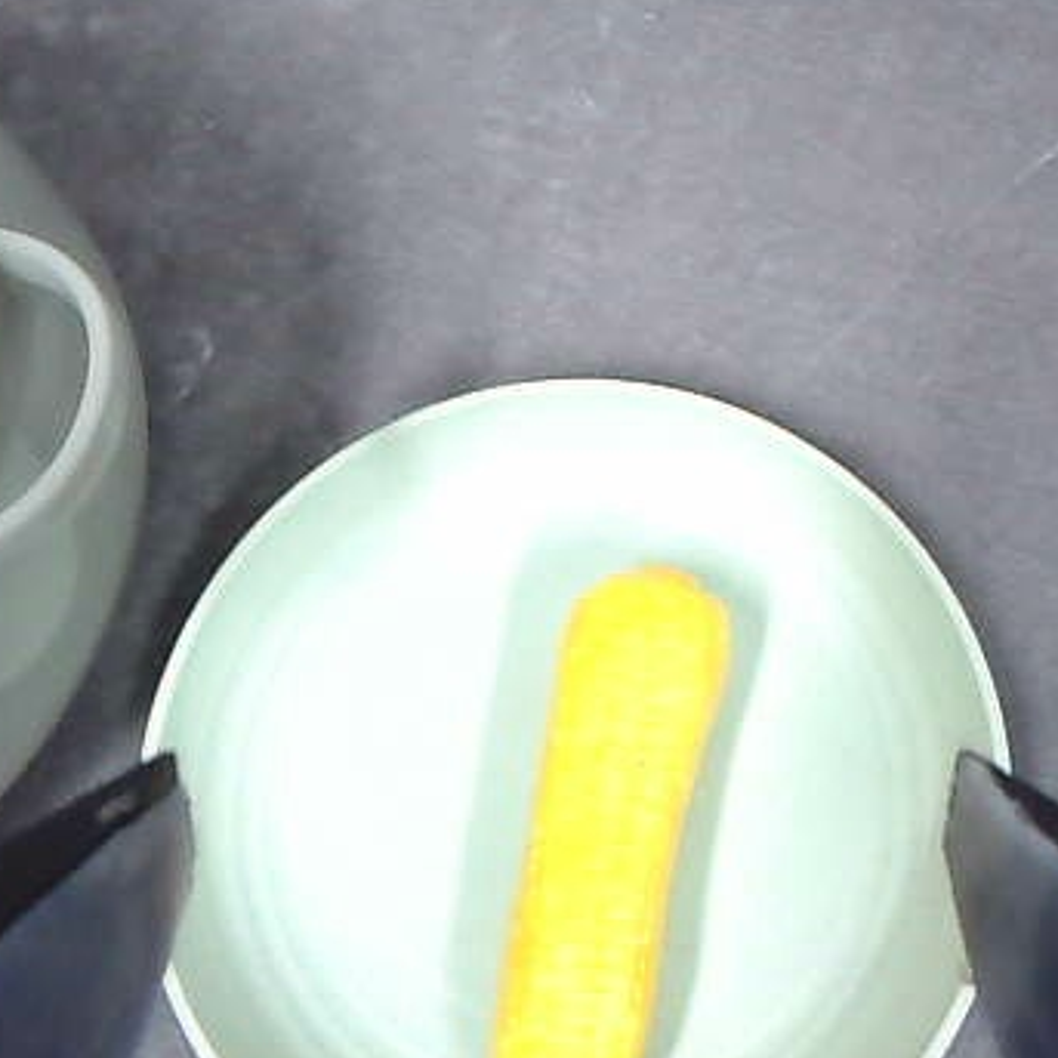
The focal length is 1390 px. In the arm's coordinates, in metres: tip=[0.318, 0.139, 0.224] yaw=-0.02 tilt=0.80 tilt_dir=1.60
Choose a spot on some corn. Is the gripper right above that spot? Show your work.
Corn: pixel (646, 649)
Spot straight below the gripper: (606, 991)
Offset right in the picture ~ 0.010 m
Offset up in the picture ~ 0.073 m
Picture right, in the arm's axes = (cos(yaw), sin(yaw)) = (cos(-0.02), sin(-0.02)) = (1.000, -0.020)
Picture up, in the arm's axes = (-sin(yaw), cos(yaw)) = (0.020, 1.000)
Move = offset right * picture right + offset up * picture up = 0.010 * (1.000, -0.020) + 0.073 * (0.020, 1.000) = (0.011, 0.073) m
Goal = tip + move = (0.318, 0.139) + (0.011, 0.073) = (0.329, 0.212) m
Length of the move = sqrt(0.011**2 + 0.073**2) = 0.074 m
Lined up (within 0.02 m)? 0.074 >= 0.02, so no
